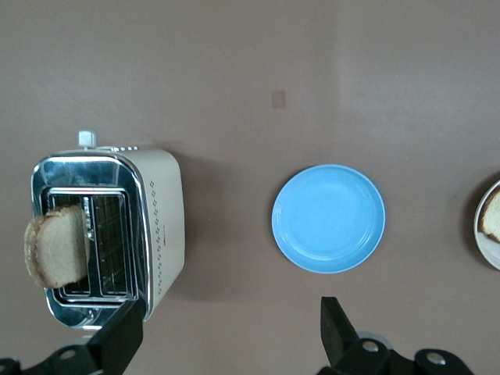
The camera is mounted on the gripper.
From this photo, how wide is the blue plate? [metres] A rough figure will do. 0.20 metres
